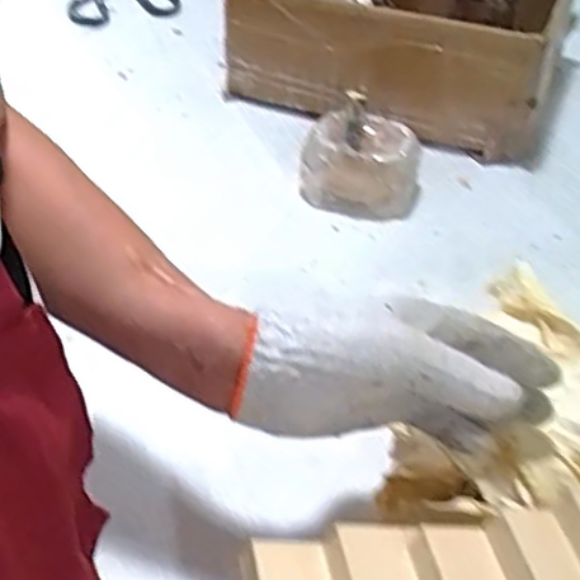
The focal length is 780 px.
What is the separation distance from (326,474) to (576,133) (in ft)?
1.669

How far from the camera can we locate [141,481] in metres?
0.472

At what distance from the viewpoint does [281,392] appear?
351 mm

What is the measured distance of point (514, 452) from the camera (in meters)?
0.425

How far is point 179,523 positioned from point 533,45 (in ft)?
1.588

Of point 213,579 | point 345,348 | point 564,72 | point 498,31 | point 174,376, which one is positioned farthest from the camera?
point 564,72

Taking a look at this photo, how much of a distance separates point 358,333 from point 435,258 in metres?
0.308

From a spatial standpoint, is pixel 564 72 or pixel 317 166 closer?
pixel 317 166

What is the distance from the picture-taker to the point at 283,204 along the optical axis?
0.688 metres

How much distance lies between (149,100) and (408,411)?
51.8cm

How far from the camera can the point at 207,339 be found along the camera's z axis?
35.8cm

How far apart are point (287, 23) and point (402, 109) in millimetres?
139

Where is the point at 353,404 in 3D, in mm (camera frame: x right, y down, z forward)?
(29, 52, 360)

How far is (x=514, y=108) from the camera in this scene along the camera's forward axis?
0.698 m

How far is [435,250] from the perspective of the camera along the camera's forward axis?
64.3cm

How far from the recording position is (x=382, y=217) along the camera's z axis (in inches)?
26.54

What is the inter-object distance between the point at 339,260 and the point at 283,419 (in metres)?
0.266

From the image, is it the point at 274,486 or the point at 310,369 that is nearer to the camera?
the point at 310,369

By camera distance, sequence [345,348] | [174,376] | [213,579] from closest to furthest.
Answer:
[345,348], [174,376], [213,579]

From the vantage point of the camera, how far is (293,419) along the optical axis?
360 mm

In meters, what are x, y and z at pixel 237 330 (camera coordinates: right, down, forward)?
(-0.024, 0.018, 0.356)

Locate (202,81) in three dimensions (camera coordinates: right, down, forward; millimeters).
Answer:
(-97, -231, 854)

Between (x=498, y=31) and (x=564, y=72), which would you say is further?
(x=564, y=72)
